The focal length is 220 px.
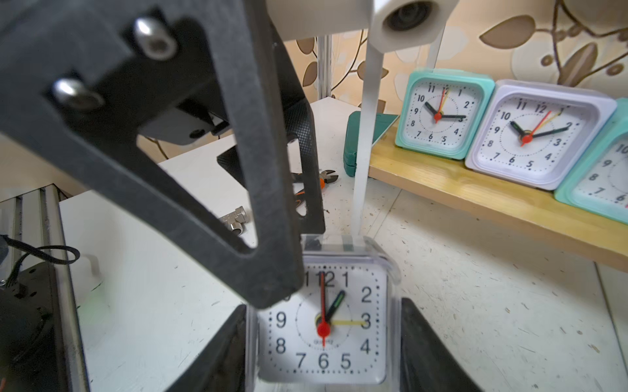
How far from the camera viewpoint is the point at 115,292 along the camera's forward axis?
274 millimetres

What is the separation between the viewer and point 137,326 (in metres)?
0.246

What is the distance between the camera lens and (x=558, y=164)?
0.492 ft

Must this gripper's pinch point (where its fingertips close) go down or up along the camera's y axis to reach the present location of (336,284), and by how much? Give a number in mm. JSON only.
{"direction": "up", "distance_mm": 22}

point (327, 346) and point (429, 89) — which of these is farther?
point (429, 89)

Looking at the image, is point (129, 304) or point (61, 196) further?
point (61, 196)

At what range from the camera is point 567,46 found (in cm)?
38.1

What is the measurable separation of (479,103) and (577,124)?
2.20 inches

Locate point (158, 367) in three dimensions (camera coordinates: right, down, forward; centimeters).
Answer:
(-16.1, 16.4, 21.9)

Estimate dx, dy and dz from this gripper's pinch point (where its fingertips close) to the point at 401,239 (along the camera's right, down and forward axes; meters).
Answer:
(0.125, 0.017, 0.240)

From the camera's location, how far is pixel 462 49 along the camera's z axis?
484 mm

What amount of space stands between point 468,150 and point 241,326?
0.643 feet

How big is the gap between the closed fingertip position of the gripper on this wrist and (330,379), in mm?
23

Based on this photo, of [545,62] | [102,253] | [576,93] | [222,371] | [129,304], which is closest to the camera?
[222,371]

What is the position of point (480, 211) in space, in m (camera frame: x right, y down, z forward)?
(0.117, 0.013, 0.159)

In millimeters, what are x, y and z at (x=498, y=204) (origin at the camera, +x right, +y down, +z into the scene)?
(127, 8, 156)

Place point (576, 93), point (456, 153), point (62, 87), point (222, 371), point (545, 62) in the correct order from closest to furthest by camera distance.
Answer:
point (62, 87), point (222, 371), point (576, 93), point (456, 153), point (545, 62)

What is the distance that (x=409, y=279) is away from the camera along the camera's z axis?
0.946 ft

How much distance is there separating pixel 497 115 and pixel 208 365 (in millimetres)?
213

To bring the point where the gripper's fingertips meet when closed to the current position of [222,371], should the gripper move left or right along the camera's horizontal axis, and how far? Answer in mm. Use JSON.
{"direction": "left", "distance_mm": 31}

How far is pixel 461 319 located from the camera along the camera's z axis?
25.2 centimetres

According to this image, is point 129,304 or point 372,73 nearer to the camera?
point 372,73

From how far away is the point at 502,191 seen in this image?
16.6 cm

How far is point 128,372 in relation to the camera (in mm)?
216

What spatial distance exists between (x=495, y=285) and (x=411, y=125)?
23.8cm

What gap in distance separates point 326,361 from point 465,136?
0.183 metres

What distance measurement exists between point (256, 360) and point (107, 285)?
33.0 cm
